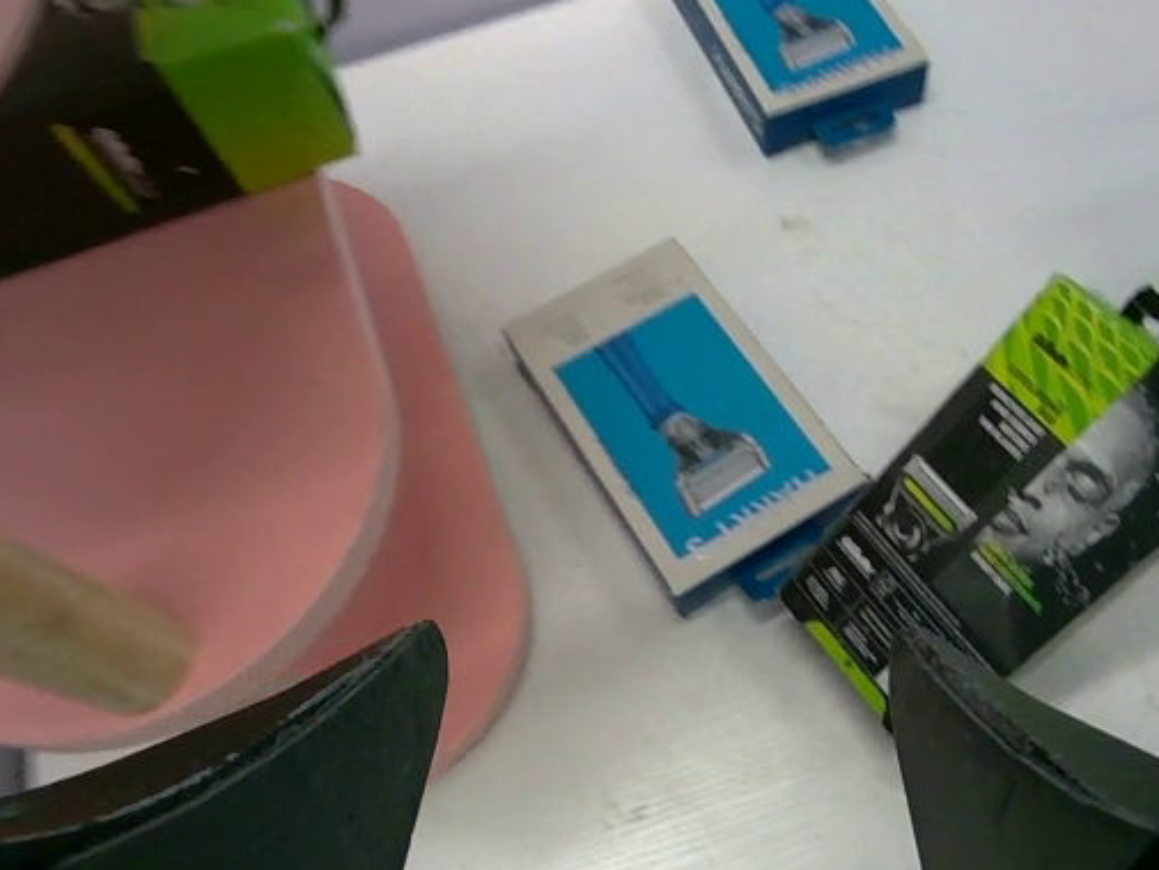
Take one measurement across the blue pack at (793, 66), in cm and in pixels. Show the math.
Physical span ≈ 13.8 cm
Edges: (712, 66), (926, 66)
Span in pixels = 926 - 712 = 214 px
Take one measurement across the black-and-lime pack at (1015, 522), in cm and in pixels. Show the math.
Physical span ≈ 9.4 cm
Edges: (919, 437), (1101, 598)
Span in pixels = √((1101 - 919)² + (598 - 437)²) = 243 px
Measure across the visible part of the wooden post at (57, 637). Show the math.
Physical span ≈ 2.9 cm
Edges: (34, 687), (86, 579)
Span in pixels = √((86 - 34)² + (687 - 579)²) = 120 px
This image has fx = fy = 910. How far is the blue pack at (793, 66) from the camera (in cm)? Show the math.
Depth = focal length · physical span / span in pixels = 910 · 13.8 / 214 = 58.7 cm
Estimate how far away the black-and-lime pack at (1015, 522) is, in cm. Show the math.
Depth = focal length · physical span / span in pixels = 910 · 9.4 / 243 = 35.2 cm
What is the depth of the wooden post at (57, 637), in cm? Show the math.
Depth = focal length · physical span / span in pixels = 910 · 2.9 / 120 = 22.0 cm
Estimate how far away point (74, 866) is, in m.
0.061
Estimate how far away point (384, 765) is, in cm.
12.0
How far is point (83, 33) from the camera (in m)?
0.293
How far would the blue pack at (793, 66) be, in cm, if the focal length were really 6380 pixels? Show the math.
Depth = focal length · physical span / span in pixels = 6380 · 13.8 / 214 = 411.4 cm
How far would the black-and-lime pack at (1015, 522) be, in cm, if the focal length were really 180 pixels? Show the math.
Depth = focal length · physical span / span in pixels = 180 · 9.4 / 243 = 7.0 cm
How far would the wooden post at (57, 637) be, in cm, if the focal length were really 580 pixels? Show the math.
Depth = focal length · physical span / span in pixels = 580 · 2.9 / 120 = 14.0 cm
